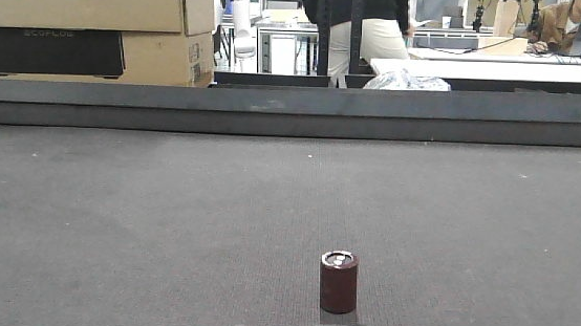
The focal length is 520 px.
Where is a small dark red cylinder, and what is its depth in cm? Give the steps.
Location: (339, 281)
Edges: (339, 251), (339, 313)
Apparent size = 313 − 251 = 62 px
Physical size ≈ 4.9 cm
Distance = focal length × physical size / apparent size = 520 × 4.9 / 62 = 41.1 cm
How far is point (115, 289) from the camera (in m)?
0.429
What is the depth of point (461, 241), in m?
0.526
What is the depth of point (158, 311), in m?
0.401
